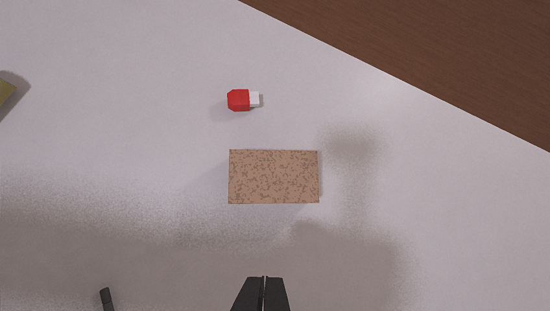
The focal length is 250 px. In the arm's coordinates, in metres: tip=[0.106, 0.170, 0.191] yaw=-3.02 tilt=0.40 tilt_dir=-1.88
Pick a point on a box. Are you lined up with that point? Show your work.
Box: pixel (273, 177)
Going straight down, the gripper lands at: (253, 243)
Error right in the picture ≈ 0.014 m
Error up in the picture ≈ 0.063 m
Picture right, in the arm's axes = (cos(yaw), sin(yaw)) = (cos(-3.02), sin(-3.02)) = (-0.993, -0.121)
Picture up, in the arm's axes = (-sin(yaw), cos(yaw)) = (0.121, -0.993)
Move = error right × picture right + error up × picture up = 0.014 × (-0.993, -0.121) + 0.063 × (0.121, -0.993) = (-0.006, -0.064) m
Target = tip + move = (0.106, 0.170) + (-0.006, -0.064) = (0.100, 0.106) m
Length of the move = √((-0.006)² + (-0.064)²) = 0.064 m
Lined up (within 0.02 m)? 0.064 ≥ 0.02, so no
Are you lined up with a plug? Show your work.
Plug: pixel (242, 100)
Going straight down, the gripper lands at: (253, 243)
Error right in the picture ≈ -0.016 m
Error up in the picture ≈ 0.141 m
Picture right, in the arm's axes = (cos(yaw), sin(yaw)) = (cos(-3.02), sin(-3.02)) = (-0.993, -0.121)
Picture up, in the arm's axes = (-sin(yaw), cos(yaw)) = (0.121, -0.993)
Move = error right × picture right + error up × picture up = -0.016 × (-0.993, -0.121) + 0.141 × (0.121, -0.993) = (0.033, -0.138) m
Target = tip + move = (0.106, 0.170) + (0.033, -0.138) = (0.139, 0.032) m
Length of the move = √(0.033² + (-0.138)²) = 0.142 m
Lined up (within 0.02 m)? 0.142 ≥ 0.02, so no
